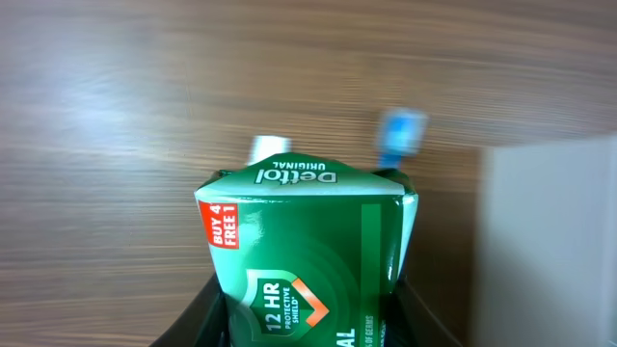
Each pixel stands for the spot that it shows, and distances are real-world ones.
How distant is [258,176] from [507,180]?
0.863 ft

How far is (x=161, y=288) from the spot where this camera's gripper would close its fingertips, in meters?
0.177

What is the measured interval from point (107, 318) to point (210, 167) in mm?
131

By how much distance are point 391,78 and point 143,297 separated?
0.251m

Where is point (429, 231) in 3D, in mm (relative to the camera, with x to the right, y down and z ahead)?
(99, 47, 257)

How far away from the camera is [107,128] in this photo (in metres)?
0.220

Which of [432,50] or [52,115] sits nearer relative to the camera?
[52,115]

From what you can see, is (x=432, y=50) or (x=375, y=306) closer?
(x=375, y=306)

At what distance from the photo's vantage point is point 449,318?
26.1 centimetres

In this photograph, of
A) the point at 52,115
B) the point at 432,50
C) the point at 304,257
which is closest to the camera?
the point at 304,257

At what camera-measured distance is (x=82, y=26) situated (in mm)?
217

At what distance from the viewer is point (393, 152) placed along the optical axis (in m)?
0.245

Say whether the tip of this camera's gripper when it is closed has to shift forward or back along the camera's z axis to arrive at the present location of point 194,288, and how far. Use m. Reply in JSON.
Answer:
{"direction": "forward", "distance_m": 0.135}

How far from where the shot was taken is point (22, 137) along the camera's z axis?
21.3cm

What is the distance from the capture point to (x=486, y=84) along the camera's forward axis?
26.2cm

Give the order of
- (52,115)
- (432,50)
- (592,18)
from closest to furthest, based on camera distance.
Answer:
(52,115)
(432,50)
(592,18)

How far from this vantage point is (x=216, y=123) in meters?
0.231

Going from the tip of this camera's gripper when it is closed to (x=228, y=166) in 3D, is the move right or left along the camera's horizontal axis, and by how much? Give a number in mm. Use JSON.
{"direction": "left", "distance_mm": 59}

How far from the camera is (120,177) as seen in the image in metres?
0.222

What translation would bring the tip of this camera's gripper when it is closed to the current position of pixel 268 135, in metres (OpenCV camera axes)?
(-0.030, -0.063, 0.141)

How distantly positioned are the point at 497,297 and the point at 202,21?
328 millimetres

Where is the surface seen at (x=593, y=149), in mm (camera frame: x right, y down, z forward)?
(253, -22, 276)

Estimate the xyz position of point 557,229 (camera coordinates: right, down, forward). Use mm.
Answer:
(219, 49, 273)

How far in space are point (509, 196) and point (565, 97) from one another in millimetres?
103

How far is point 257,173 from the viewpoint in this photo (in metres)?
0.072

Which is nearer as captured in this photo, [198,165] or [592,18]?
[198,165]

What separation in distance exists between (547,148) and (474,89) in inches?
3.38
